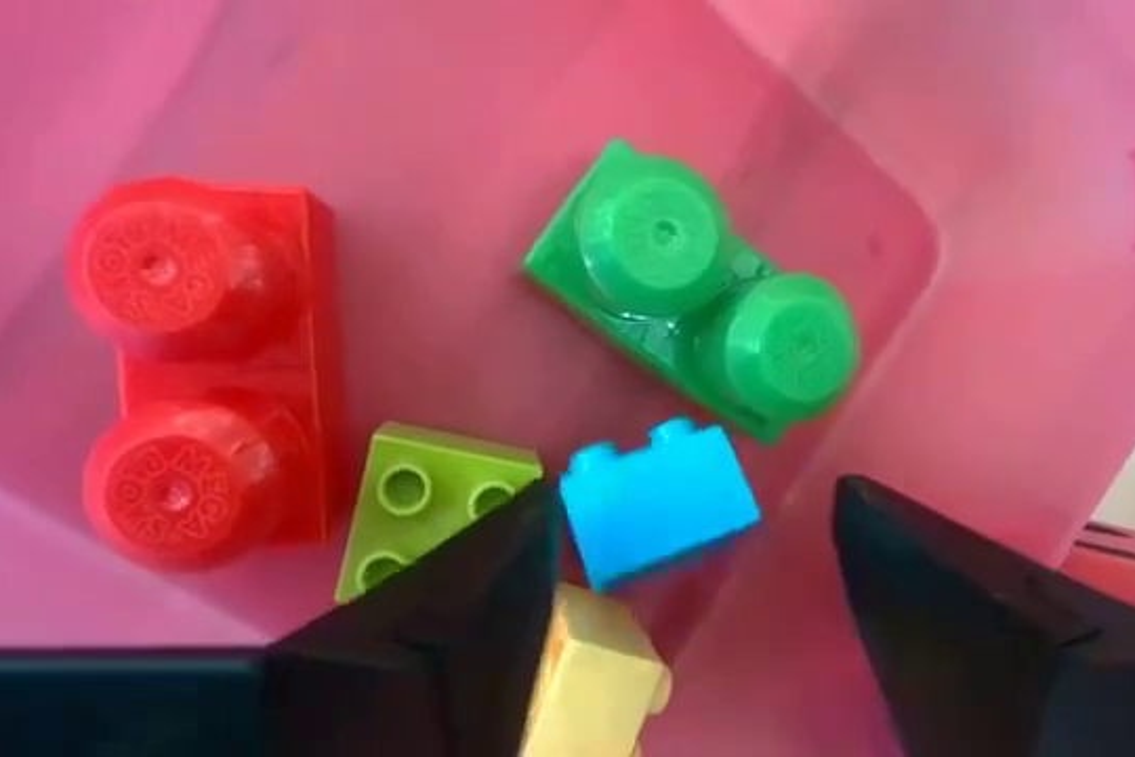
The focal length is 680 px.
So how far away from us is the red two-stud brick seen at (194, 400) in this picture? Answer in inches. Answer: 4.0
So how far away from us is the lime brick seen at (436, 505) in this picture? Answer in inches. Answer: 4.8
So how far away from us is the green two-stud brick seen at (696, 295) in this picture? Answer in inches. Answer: 4.6
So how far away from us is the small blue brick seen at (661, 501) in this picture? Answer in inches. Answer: 4.9
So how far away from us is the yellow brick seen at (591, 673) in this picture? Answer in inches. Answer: 4.8
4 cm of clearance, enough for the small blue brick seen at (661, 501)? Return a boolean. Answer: True
